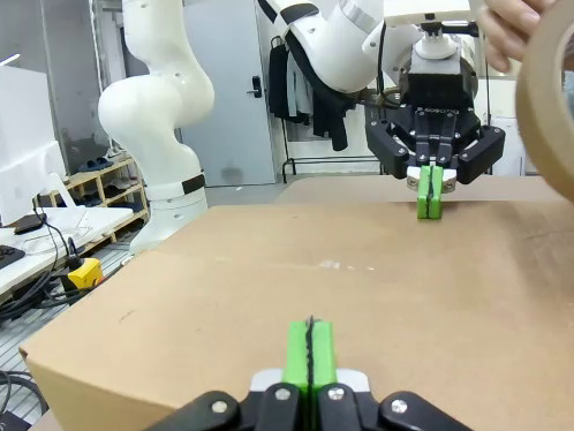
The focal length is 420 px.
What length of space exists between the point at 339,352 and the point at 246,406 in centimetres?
7.3

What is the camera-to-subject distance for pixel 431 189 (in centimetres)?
29.9

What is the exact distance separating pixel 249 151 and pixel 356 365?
3.992 metres

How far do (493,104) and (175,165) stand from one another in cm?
373.2

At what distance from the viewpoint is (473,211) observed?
0.994ft

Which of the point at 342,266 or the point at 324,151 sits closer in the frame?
the point at 342,266

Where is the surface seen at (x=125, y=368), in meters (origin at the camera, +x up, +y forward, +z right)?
(-0.069, 0.169, -0.074)

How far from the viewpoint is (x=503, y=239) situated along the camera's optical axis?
249mm

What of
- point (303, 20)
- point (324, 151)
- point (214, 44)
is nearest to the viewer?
point (303, 20)

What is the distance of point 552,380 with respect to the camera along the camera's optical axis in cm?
12.6

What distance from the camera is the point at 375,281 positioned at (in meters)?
0.221

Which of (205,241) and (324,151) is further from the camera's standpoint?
(324,151)

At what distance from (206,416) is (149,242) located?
2.331ft

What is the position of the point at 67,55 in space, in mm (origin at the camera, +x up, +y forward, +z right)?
(1309, 2840, -1775)

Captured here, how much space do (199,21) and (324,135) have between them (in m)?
1.695

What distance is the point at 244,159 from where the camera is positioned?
4.109 m

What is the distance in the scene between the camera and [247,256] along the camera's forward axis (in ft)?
0.896

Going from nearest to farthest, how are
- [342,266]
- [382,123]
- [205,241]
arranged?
[342,266] → [205,241] → [382,123]

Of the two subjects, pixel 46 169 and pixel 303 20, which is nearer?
pixel 303 20

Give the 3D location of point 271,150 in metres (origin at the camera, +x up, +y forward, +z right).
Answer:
(0.639, 4.002, -0.152)

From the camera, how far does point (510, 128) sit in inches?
130.57

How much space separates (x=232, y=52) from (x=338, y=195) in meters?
3.437

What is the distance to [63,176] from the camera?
1.210 metres
